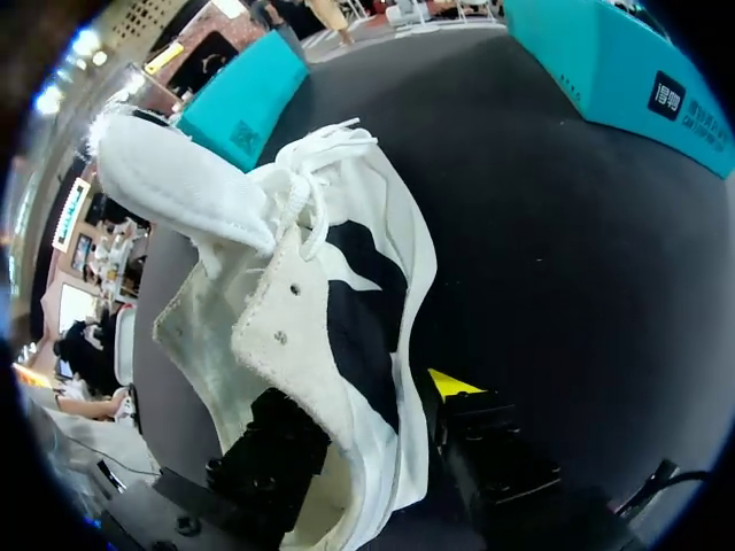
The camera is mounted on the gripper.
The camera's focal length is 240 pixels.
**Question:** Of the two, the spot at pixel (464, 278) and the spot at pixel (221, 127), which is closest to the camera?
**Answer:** spot at pixel (464, 278)

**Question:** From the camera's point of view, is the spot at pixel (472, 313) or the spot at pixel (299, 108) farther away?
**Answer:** spot at pixel (299, 108)

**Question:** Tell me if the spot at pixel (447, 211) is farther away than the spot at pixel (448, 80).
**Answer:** No

